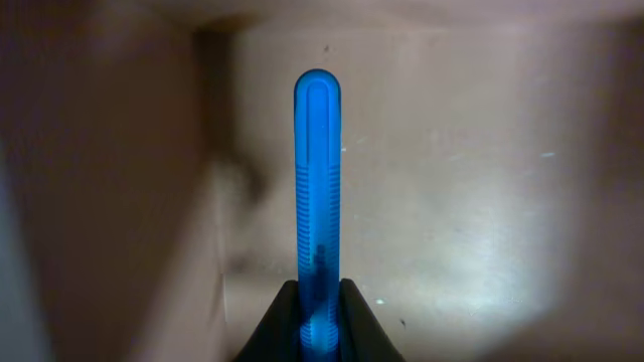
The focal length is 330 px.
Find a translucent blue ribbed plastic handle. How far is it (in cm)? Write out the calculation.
Location: (318, 120)
Edges: (297, 215), (339, 215)
Span in pixels = 339 - 297 = 42 px
Actual span ≈ 1.0 cm
Distance from the camera = focal length * actual span / span in pixels = 330 * 1.0 / 42 = 7.9 cm
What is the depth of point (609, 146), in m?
0.12
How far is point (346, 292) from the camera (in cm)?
8.3
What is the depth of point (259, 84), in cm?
12.5
